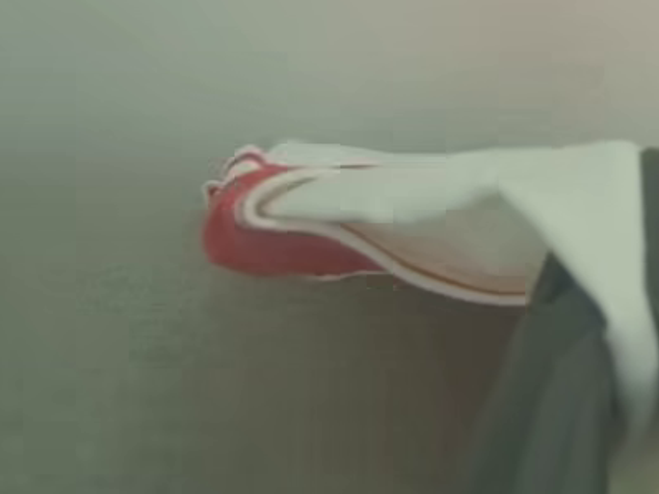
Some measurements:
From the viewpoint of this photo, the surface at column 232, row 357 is 30.8 cm away.
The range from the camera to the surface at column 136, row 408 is 28.5 cm.
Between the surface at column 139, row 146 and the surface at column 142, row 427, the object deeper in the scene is the surface at column 139, row 146.
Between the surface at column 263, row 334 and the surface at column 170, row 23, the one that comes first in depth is the surface at column 263, row 334.
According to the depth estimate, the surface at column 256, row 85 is 49.4 cm from the camera.
